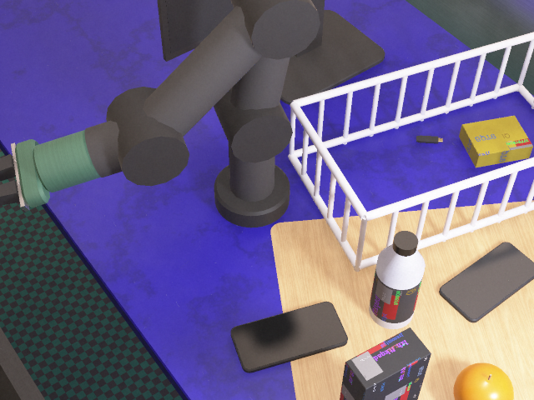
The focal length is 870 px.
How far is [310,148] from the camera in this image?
135.2cm

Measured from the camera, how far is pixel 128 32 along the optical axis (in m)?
1.554

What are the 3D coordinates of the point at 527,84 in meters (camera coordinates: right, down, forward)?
(0.476, -0.211, 1.580)

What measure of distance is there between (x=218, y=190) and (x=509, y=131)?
0.471 meters

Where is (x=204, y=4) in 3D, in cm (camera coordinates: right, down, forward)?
(-9.1, -28.6, 126.3)

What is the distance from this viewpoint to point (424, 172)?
1339 mm

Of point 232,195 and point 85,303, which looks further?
point 85,303

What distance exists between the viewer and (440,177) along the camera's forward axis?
1333 mm

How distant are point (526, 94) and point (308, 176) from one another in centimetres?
41.1

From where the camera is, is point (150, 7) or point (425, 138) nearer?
point (425, 138)

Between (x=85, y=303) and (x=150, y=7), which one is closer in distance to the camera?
(x=150, y=7)

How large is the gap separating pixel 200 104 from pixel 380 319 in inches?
14.65

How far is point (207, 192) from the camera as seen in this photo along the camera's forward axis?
1310 mm

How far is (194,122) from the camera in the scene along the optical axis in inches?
42.18

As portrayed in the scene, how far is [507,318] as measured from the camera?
3.831 feet

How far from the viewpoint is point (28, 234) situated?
241.7cm

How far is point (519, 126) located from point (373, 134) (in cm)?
22.9

